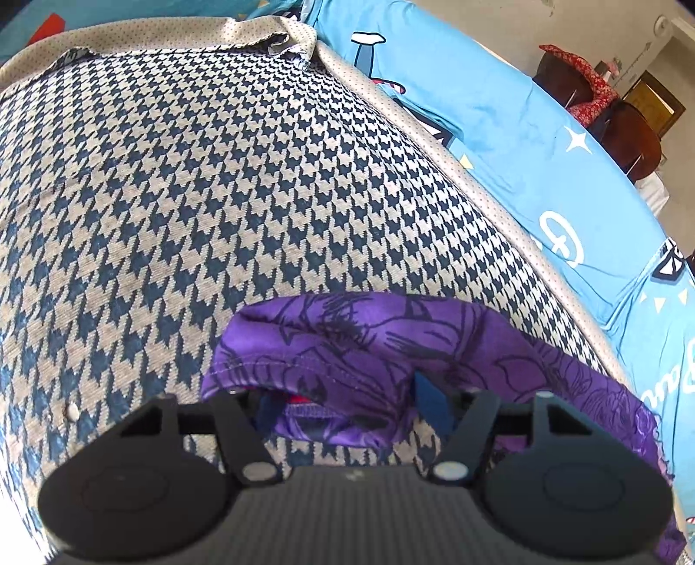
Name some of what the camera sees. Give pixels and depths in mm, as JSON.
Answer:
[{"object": "houndstooth cloth", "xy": [196, 196], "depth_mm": 200}]

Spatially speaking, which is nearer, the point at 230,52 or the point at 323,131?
the point at 323,131

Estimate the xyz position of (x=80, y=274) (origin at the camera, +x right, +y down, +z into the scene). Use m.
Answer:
(-0.156, -0.014, 0.134)

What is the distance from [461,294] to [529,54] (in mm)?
1633

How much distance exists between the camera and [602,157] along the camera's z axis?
0.289 meters

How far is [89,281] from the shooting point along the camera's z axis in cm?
13.5

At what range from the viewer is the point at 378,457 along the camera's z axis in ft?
0.542

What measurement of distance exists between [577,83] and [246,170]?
1.532m

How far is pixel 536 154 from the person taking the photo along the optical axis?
1.065 feet

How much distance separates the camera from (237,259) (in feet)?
0.631

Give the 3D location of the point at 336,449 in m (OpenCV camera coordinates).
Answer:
(-0.010, 0.078, 0.157)

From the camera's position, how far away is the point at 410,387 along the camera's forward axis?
0.480ft

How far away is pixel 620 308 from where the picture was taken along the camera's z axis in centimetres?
31.0

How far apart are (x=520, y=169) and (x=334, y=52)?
321mm

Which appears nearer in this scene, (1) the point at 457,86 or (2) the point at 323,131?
(2) the point at 323,131

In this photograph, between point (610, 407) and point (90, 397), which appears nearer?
point (90, 397)

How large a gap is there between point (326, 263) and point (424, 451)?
13.9cm

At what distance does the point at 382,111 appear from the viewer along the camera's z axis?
366 millimetres
